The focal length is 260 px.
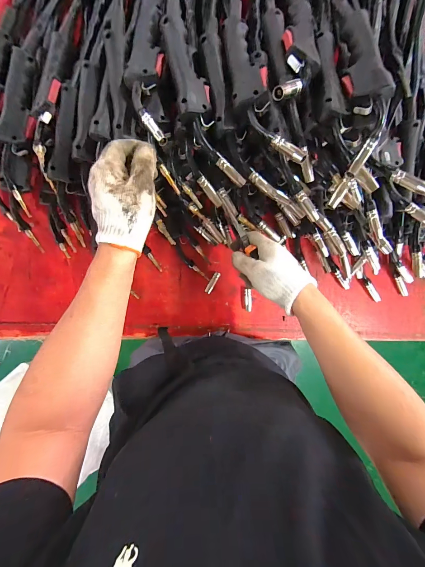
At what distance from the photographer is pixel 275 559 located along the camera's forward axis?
0.18m

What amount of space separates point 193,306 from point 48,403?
0.36 metres

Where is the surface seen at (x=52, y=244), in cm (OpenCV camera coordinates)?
(-34.7, -8.5, 57.5)

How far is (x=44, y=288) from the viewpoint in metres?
0.59

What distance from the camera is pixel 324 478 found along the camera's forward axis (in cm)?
25.0

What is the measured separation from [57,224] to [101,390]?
0.37 metres

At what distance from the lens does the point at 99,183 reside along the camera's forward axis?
0.32 meters

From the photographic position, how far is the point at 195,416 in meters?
0.30

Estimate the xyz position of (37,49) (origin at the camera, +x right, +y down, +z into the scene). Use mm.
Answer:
(-305, -408, 462)

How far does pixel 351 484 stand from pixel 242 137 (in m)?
0.47

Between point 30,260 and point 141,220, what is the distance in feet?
1.25

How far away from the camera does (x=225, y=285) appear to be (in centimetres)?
61.6

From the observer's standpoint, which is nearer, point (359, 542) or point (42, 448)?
point (359, 542)

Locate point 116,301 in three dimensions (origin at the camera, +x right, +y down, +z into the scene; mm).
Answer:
(-120, 23, 332)

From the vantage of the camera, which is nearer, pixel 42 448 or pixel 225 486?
pixel 225 486

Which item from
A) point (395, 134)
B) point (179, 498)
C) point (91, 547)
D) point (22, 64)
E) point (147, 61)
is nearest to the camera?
point (91, 547)

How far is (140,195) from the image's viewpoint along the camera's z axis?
318mm

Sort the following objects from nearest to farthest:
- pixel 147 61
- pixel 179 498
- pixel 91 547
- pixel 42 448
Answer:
pixel 91 547
pixel 179 498
pixel 42 448
pixel 147 61

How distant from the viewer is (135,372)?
49.1 centimetres

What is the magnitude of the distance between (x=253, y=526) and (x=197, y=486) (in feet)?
0.17

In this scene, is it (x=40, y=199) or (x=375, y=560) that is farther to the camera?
(x=40, y=199)

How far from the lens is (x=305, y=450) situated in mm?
274

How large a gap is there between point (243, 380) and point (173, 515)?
0.610 feet
